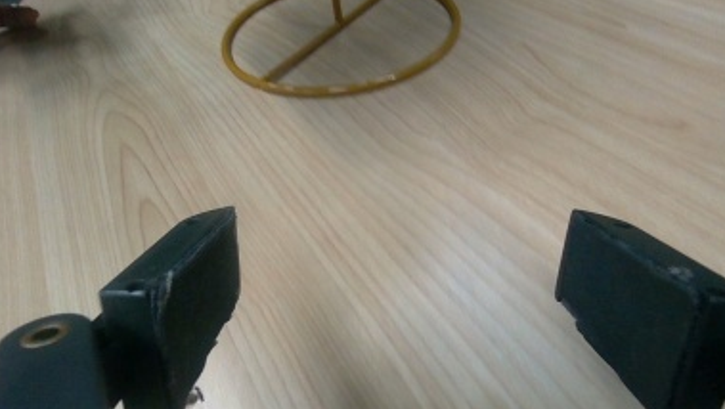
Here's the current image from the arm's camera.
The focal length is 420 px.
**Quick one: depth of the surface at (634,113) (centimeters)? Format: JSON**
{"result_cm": 20.1}

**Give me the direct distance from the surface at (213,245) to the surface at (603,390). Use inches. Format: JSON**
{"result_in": 4.7}

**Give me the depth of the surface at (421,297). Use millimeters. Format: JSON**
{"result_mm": 148}

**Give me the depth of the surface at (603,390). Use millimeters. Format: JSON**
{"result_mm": 123}

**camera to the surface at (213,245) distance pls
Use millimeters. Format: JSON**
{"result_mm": 82}

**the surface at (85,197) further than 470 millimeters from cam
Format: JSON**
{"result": false}

